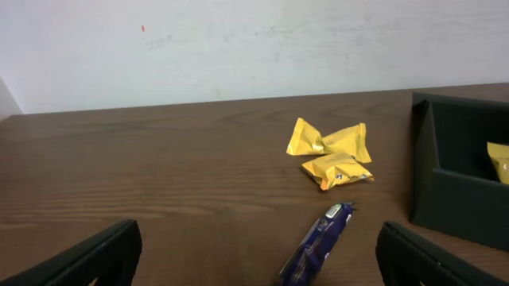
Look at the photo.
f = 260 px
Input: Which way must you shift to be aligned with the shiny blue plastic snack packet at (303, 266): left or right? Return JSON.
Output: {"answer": "right"}
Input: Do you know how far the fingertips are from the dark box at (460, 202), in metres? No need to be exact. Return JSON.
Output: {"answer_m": 0.24}
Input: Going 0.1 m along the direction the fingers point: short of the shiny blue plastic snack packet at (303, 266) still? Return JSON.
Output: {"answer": false}
